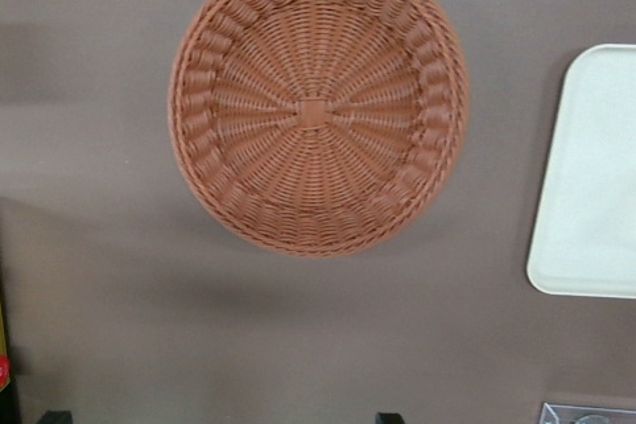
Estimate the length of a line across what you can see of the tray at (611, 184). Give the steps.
True span ≈ 27.2 cm
Edge pixels: (605, 45), (605, 296)
Apparent span = 296 - 45 = 251 px
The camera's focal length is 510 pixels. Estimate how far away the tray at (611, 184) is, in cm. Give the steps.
Distance = focal length · true span / apparent span = 510 · 27.2 / 251 = 55.3 cm
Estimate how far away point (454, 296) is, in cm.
60.6
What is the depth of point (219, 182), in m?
0.56
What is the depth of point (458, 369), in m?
0.64
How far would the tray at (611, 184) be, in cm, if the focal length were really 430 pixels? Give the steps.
Distance = focal length · true span / apparent span = 430 · 27.2 / 251 = 46.6 cm
